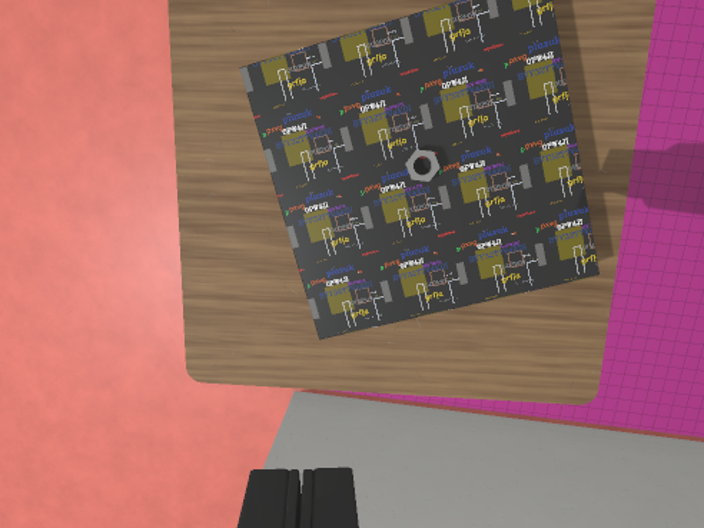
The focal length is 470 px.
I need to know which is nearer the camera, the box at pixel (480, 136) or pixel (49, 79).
The box at pixel (480, 136)

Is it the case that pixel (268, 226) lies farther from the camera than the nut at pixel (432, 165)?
Yes

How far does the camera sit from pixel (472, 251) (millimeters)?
324 mm

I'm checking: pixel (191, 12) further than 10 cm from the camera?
Yes

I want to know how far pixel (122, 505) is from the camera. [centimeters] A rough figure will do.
116 cm

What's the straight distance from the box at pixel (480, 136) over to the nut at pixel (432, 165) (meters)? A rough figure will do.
0.04 m

